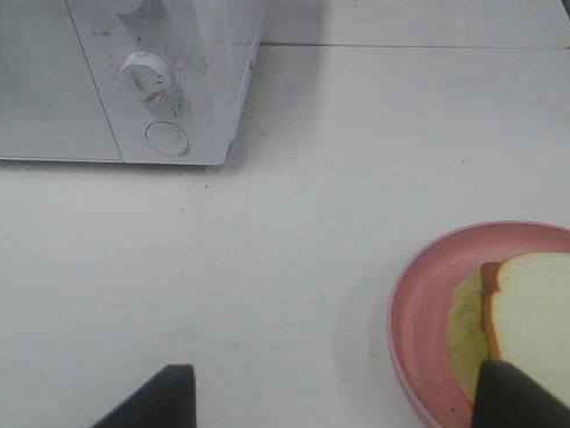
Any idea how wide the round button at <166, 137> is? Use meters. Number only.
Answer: 0.035
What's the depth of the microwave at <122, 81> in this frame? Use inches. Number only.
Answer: 17.4
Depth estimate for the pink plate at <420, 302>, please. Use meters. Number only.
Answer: 0.424
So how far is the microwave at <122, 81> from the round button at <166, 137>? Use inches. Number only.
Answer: 2.6
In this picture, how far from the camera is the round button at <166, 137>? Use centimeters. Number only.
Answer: 50.0
